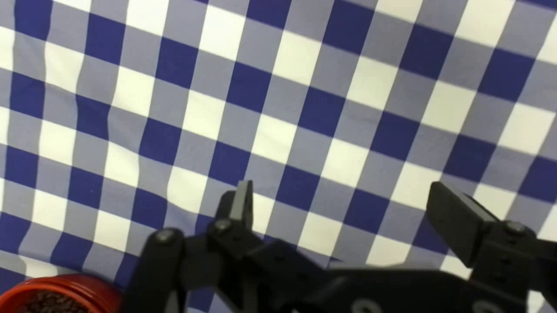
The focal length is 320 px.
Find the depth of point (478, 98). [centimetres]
31.7

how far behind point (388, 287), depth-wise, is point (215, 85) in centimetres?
24.8

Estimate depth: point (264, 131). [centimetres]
34.4

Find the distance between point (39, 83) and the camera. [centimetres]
35.3

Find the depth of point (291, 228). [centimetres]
36.6

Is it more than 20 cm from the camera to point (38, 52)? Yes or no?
yes

